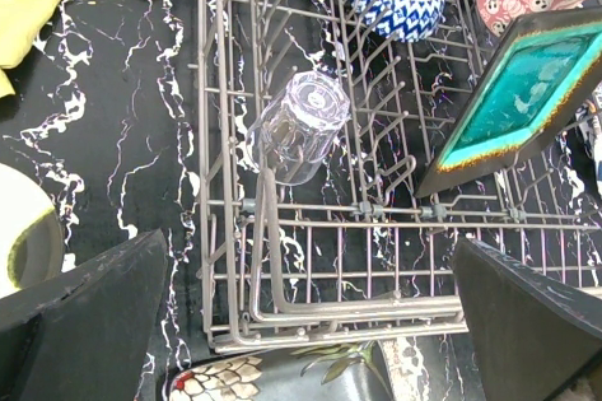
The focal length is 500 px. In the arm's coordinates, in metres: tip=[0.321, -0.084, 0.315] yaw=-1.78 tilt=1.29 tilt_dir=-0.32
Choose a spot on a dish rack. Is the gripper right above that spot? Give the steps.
Dish rack: pixel (337, 259)
Going straight down, the gripper lands at: (179, 340)
Error right in the image ≈ 0.142 m
Error up in the image ≈ 0.083 m
Image right, in the arm's axes = (cos(yaw), sin(yaw)) = (cos(-1.78), sin(-1.78)) = (-0.208, -0.978)
Image up, in the arm's axes = (-sin(yaw), cos(yaw)) = (0.978, -0.208)
Move = error right · image right + error up · image up = 0.142 · (-0.208, -0.978) + 0.083 · (0.978, -0.208) = (0.052, -0.156) m
Target = tip + move = (0.321, -0.084) + (0.052, -0.156) = (0.373, -0.240) m
Distance to move = √(0.052² + (-0.156)²) = 0.164 m
Lined up (within 0.02 m)? 0.164 ≥ 0.02, so no
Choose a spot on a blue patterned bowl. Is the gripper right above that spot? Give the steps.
Blue patterned bowl: pixel (409, 10)
Going straight down, the gripper lands at: (179, 340)
Error right in the image ≈ 0.190 m
Error up in the image ≈ 0.341 m
Image right, in the arm's axes = (cos(yaw), sin(yaw)) = (cos(-1.78), sin(-1.78)) = (-0.208, -0.978)
Image up, in the arm's axes = (-sin(yaw), cos(yaw)) = (0.978, -0.208)
Move = error right · image right + error up · image up = 0.190 · (-0.208, -0.978) + 0.341 · (0.978, -0.208) = (0.294, -0.257) m
Target = tip + move = (0.321, -0.084) + (0.294, -0.257) = (0.615, -0.341) m
Distance to move = √(0.294² + (-0.257)²) = 0.390 m
Lined up (within 0.02 m)? 0.390 ≥ 0.02, so no
